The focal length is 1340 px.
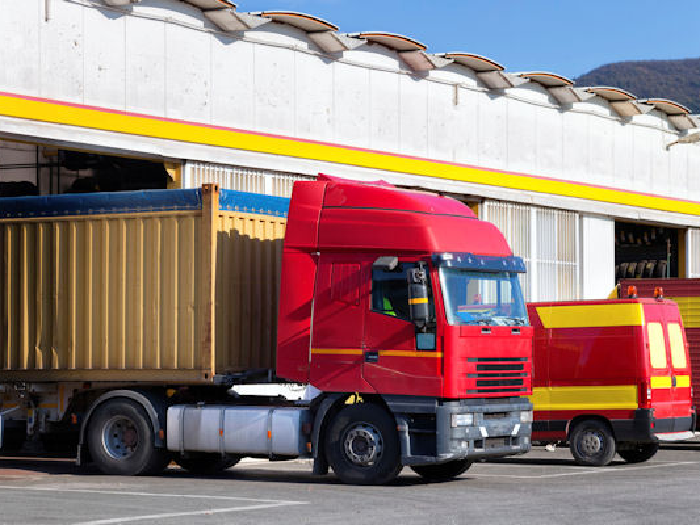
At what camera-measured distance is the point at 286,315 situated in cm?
1604

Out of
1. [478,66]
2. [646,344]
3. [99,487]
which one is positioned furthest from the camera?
[478,66]

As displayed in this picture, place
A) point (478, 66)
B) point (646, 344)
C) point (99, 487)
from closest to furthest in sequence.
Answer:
point (99, 487) → point (646, 344) → point (478, 66)

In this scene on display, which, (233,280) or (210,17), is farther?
(210,17)

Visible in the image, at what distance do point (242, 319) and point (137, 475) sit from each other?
2381 mm

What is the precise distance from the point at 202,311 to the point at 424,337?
2957mm

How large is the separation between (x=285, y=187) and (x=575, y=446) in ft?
21.2

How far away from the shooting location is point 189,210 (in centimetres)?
1668

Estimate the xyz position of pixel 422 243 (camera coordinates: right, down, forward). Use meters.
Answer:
(0.82, -0.22, 15.30)

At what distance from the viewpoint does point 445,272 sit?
50.3 feet

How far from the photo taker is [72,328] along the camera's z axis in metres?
17.5

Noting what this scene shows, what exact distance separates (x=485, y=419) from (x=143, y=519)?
5161 mm

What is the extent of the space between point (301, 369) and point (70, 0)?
6529 mm

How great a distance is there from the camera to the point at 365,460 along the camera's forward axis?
1535 cm

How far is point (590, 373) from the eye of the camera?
18723 mm

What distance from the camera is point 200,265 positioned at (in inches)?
653

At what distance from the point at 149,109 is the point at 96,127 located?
107cm

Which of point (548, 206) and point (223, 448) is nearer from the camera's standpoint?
point (223, 448)

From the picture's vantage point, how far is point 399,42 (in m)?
23.8

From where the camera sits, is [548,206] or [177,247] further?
[548,206]

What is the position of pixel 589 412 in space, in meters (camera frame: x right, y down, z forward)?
(3.32, 2.09, 18.68)

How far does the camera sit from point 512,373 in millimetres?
16083

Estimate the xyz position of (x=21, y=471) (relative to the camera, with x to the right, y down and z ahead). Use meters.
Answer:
(-4.39, 2.80, 17.86)
